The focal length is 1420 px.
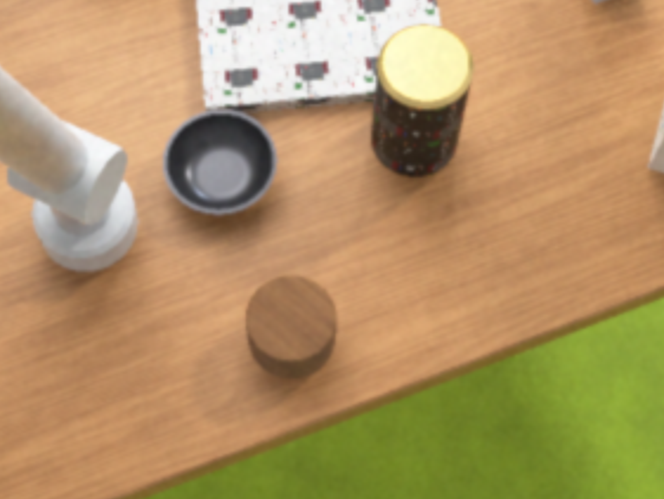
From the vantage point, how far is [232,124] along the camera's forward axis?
3.529 ft

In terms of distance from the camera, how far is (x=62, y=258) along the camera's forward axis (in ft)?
3.372

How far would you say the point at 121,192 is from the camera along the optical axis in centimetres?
103.3

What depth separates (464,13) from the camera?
1.133 metres

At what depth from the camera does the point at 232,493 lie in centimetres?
160.7

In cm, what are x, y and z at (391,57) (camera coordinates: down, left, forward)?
(-13.2, -4.0, 97.8)

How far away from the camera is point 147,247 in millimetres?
1055

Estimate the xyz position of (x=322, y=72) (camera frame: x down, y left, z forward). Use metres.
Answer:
(-0.137, 0.008, 1.094)

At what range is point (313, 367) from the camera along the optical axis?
1007mm

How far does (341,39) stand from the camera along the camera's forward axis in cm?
110.5

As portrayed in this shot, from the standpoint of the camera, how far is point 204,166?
1.076m
